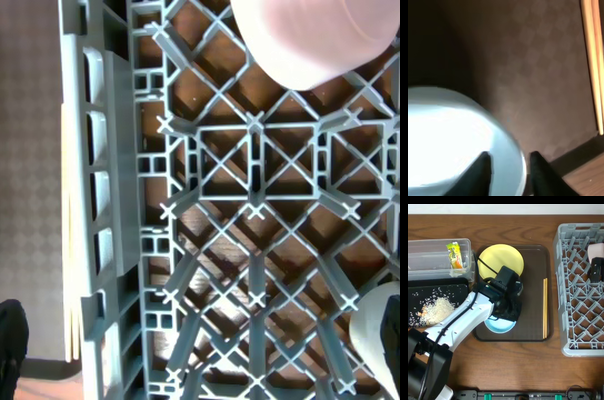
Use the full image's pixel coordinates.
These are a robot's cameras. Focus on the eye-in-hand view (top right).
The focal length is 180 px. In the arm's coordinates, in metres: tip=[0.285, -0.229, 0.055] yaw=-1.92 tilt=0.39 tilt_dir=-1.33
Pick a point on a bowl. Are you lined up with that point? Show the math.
Bowl: pixel (414, 135)
Where the gripper would land: (487, 125)
Error right in the picture ~ -0.053 m
Error up in the picture ~ -0.001 m
Picture right, in the arm's axes = (cos(yaw), sin(yaw)) = (cos(-1.92), sin(-1.92)) = (-0.342, -0.940)
Picture up, in the arm's axes = (-sin(yaw), cos(yaw)) = (0.940, -0.342)
Move = error right * picture right + error up * picture up = -0.053 * (-0.342, -0.940) + (-0.001) * (0.940, -0.342) = (0.017, 0.050) m
New position = tip + move = (0.285, -0.229) + (0.017, 0.050) = (0.302, -0.179) m
Distance to move = sqrt(0.017**2 + 0.050**2) = 0.053 m
Lined up (within 0.02 m)? 0.053 >= 0.02, so no
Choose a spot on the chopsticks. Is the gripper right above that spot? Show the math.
Chopsticks: pixel (594, 60)
Where the gripper would land: (487, 125)
Error right in the picture ~ 0.107 m
Error up in the picture ~ 0.051 m
Picture right, in the arm's axes = (cos(yaw), sin(yaw)) = (cos(-1.92), sin(-1.92)) = (-0.342, -0.940)
Picture up, in the arm's axes = (-sin(yaw), cos(yaw)) = (0.940, -0.342)
Move = error right * picture right + error up * picture up = 0.107 * (-0.342, -0.940) + 0.051 * (0.940, -0.342) = (0.011, -0.118) m
New position = tip + move = (0.285, -0.229) + (0.011, -0.118) = (0.296, -0.347) m
Distance to move = sqrt(0.011**2 + (-0.118)**2) = 0.119 m
Lined up (within 0.02 m)? 0.119 >= 0.02, so no
